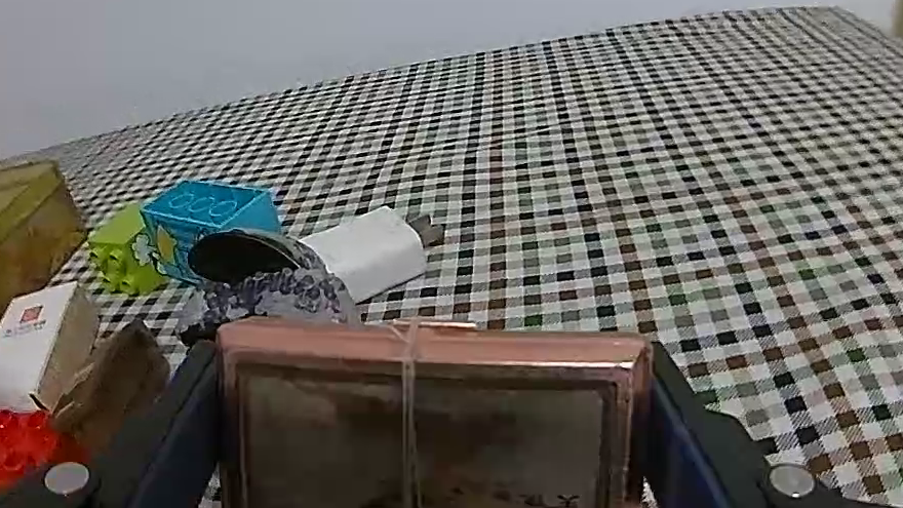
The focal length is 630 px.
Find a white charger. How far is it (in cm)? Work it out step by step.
Position in the image: (367, 252)
Edges: (358, 215), (391, 289)
Size in pixels = √((391 − 358)² + (289 − 215)²) = 81 px
True size ≈ 3.4 cm
Depth = focal length × true size / size in pixels = 630 × 3.4 / 81 = 26.4 cm
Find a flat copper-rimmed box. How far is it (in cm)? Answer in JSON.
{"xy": [429, 447], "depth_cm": 9.3}
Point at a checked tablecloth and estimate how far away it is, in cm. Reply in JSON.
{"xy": [829, 247], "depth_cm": 21.5}
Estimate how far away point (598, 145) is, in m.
0.331
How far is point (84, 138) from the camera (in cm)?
53.3
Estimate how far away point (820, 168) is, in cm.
26.5
